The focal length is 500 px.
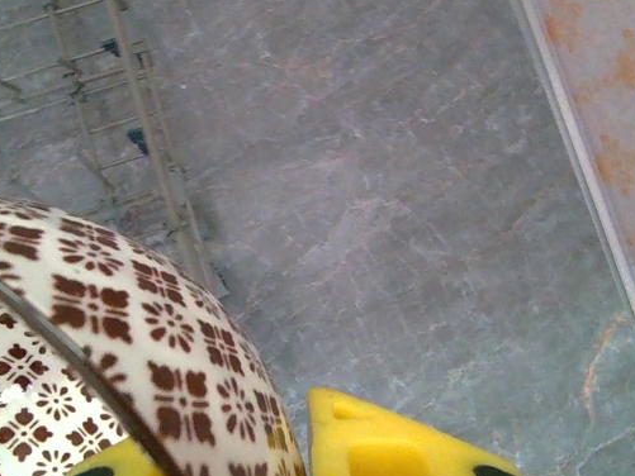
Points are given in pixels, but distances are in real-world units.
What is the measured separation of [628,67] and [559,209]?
5.05 inches

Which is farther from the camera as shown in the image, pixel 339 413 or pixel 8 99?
pixel 8 99

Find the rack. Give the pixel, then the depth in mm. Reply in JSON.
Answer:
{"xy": [19, 41], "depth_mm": 391}

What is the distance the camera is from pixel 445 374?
40.3cm

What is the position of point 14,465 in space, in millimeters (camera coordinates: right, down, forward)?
(-69, 52, 110)

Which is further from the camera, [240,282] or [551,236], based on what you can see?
[551,236]

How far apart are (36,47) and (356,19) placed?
0.270 m

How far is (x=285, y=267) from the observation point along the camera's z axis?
15.64 inches

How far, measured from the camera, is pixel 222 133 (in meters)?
0.401

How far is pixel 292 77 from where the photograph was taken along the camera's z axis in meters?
0.412

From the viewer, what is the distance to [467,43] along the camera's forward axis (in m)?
0.430

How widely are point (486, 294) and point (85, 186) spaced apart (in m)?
0.336

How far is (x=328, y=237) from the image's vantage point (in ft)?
1.322

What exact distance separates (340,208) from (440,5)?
7.90 inches

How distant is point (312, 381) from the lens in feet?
1.285

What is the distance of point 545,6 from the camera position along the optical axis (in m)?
0.481

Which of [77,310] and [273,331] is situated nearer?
[77,310]

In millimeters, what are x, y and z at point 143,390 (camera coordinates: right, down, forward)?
(-16, 14, 45)
